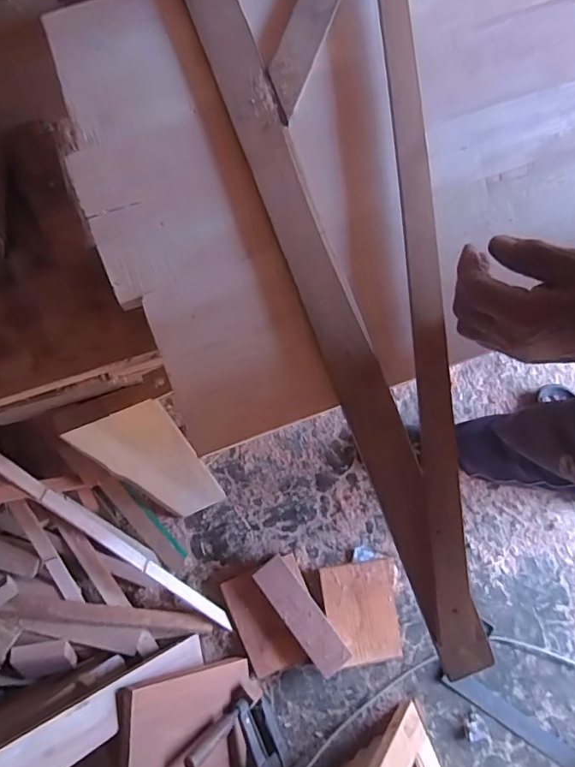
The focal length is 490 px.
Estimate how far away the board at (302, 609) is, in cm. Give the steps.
Endpoints: (267, 561), (340, 670)
Physical size ≈ 27.8 cm
Size in the image = √((340 − 267)² + (670 − 561)²) = 131 px
Depth = focal length × physical size / size in the image = 490 × 27.8 / 131 = 104.0 cm
